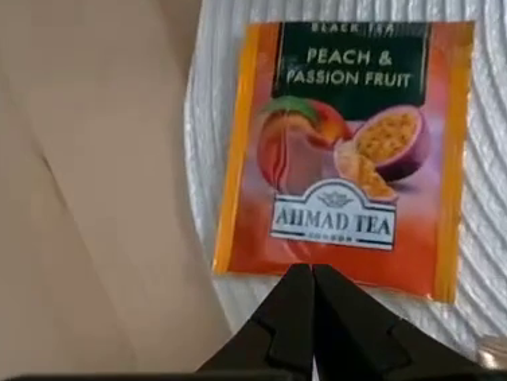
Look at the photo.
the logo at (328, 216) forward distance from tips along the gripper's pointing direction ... 11 mm.
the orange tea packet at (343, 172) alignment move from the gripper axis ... Right: 8 mm / up: 23 mm.
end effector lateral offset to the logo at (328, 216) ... Right: 4 mm.
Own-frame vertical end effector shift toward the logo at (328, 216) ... Up.
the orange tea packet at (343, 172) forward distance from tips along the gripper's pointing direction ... 16 mm.
